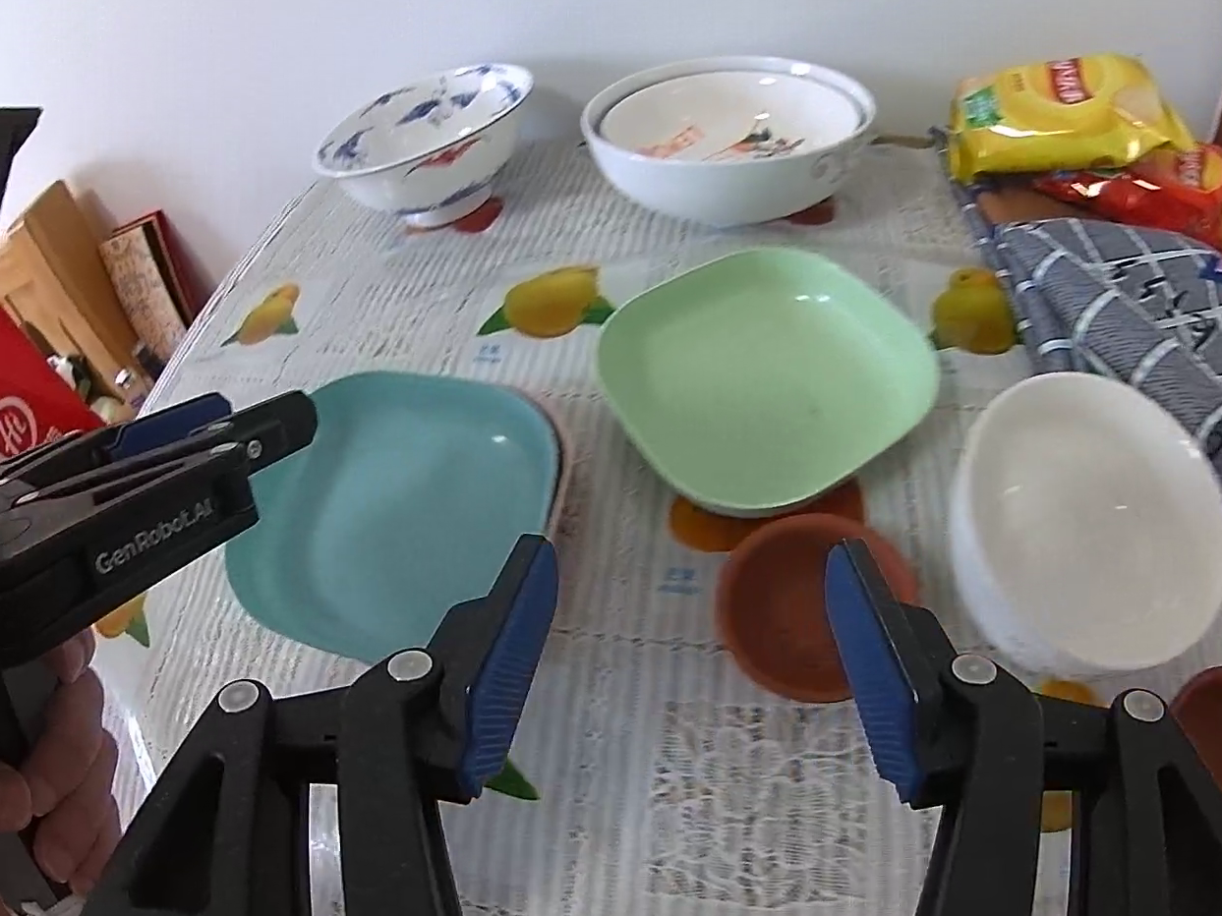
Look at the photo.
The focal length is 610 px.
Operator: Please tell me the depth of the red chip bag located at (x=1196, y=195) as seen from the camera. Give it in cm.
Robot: 30 cm.
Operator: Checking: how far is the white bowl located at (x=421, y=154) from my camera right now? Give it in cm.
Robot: 34 cm.
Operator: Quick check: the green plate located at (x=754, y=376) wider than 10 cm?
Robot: Yep.
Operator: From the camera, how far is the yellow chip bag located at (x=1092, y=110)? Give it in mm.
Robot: 311 mm.
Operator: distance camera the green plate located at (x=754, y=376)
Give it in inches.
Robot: 12 in.
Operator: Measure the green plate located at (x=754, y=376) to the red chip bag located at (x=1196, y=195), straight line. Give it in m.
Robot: 0.36 m.
